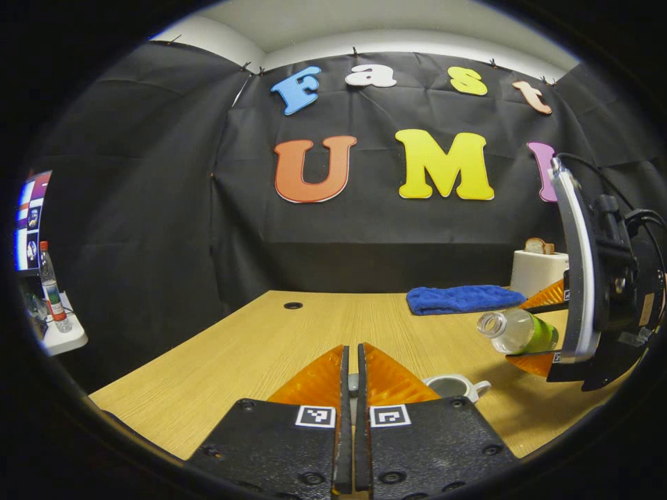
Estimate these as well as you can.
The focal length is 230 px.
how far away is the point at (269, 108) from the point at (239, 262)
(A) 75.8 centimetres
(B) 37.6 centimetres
(A)

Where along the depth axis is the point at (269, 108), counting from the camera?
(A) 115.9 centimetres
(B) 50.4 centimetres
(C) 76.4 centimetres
(C)

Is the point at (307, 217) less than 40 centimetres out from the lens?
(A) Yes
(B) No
(B)

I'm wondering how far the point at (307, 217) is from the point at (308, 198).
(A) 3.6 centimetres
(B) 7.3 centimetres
(B)

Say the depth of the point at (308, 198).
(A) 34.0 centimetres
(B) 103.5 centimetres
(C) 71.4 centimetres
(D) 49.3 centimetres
(C)

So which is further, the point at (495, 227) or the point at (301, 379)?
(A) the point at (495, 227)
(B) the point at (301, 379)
(A)

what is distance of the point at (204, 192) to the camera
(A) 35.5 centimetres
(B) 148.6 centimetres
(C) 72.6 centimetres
(C)

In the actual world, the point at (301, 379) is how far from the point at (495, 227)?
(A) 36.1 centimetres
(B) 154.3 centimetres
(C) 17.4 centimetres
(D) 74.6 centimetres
(D)

